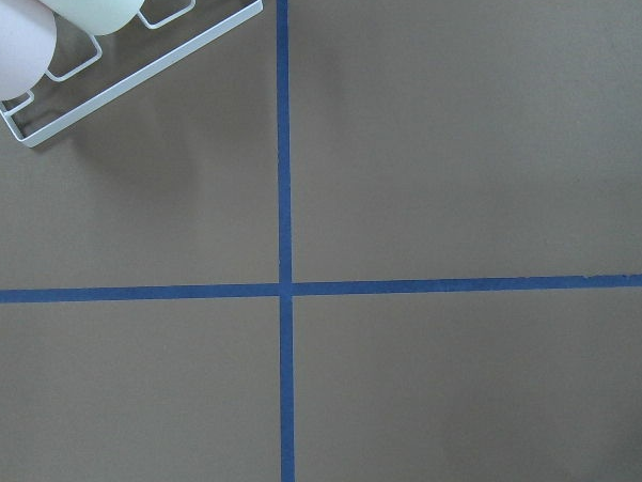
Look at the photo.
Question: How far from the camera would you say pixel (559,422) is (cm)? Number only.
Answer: 36.7

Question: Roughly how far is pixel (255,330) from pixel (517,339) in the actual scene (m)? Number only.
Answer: 0.200

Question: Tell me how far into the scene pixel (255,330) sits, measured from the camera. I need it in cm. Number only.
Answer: 37.9

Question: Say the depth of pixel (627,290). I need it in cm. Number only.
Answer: 38.3

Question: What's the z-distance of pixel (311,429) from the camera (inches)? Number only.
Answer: 14.5

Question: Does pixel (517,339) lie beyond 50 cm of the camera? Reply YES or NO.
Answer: NO

